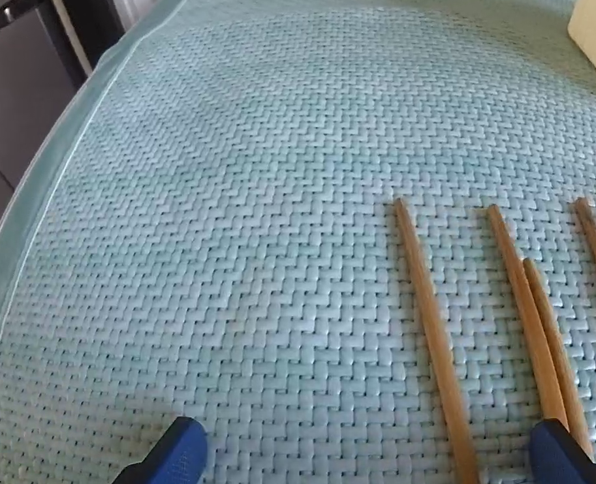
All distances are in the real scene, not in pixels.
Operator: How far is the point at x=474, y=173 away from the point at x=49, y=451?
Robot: 19.9 centimeters
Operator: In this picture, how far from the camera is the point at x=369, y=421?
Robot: 10.6 centimeters
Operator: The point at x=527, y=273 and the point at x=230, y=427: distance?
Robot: 11.2 centimeters
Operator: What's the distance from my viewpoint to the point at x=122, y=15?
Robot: 58.5 centimeters
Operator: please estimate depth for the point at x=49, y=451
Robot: 11.3 centimeters
